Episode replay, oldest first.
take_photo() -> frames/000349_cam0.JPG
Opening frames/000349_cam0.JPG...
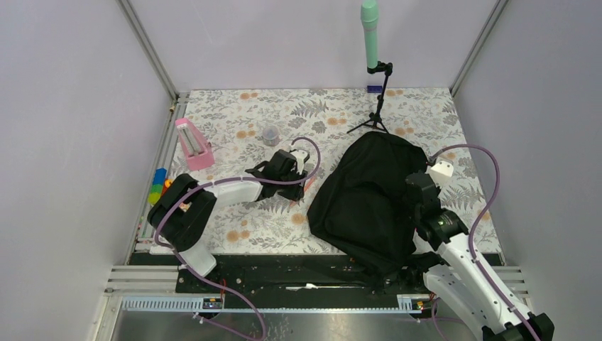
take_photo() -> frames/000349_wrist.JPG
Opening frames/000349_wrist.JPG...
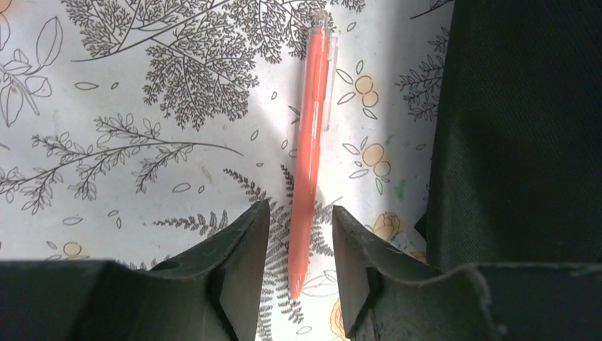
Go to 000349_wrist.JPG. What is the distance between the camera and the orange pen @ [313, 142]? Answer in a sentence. It's roughly 14.8 centimeters from the lens.
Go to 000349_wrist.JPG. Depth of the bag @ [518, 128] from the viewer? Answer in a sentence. The bag @ [518, 128] sits about 10.9 centimeters away.
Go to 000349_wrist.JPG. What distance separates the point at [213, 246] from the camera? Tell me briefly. Roughly 9.0 centimeters.
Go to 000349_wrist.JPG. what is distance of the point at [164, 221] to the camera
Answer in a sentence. The point at [164, 221] sits about 15.0 centimeters away.
